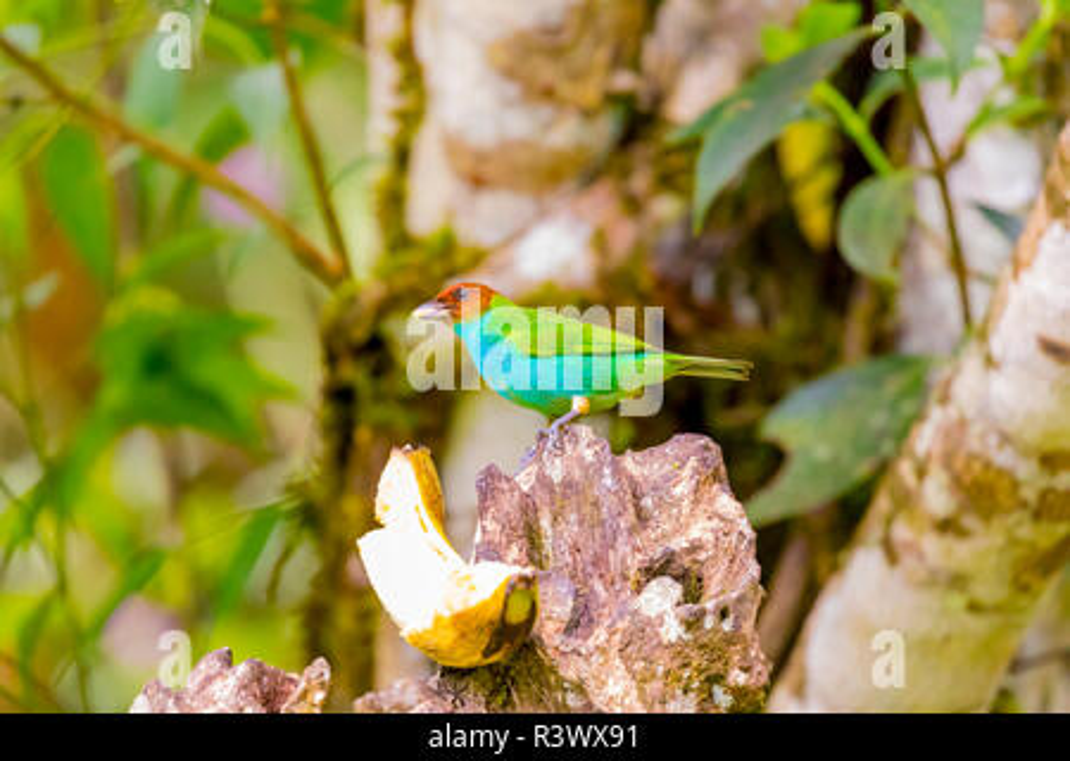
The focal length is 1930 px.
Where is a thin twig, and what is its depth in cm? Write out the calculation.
Pixel: (945, 198)
Edge pixels: (909, 67), (971, 326)
Span in pixels = √((971 − 909)² + (326 − 67)²) = 266 px
Real span ≈ 13.1 cm
Distance = focal length × real span / span in pixels = 1930 × 13.1 / 266 = 95.0 cm
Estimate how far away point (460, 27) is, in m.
1.101
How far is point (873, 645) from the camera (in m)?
0.921
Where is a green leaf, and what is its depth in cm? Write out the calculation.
Pixel: (757, 115)
Edge pixels: (693, 205), (864, 32)
Span in pixels = √((864 − 693)² + (205 − 32)²) = 243 px
Real span ≈ 11.8 cm
Distance = focal length × real span / span in pixels = 1930 × 11.8 / 243 = 93.7 cm
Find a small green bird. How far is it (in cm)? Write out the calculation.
Pixel: (559, 355)
Edge pixels: (414, 312), (745, 379)
Span in pixels = √((745 − 414)² + (379 − 312)²) = 338 px
Real span ≈ 11.8 cm
Distance = focal length × real span / span in pixels = 1930 × 11.8 / 338 = 67.4 cm
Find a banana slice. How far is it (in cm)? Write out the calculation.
Pixel: (438, 574)
Edge pixels: (379, 481), (498, 659)
Span in pixels = √((498 − 379)² + (659 − 481)²) = 214 px
Real span ≈ 6.5 cm
Distance = focal length × real span / span in pixels = 1930 × 6.5 / 214 = 58.6 cm
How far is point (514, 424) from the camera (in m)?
1.109
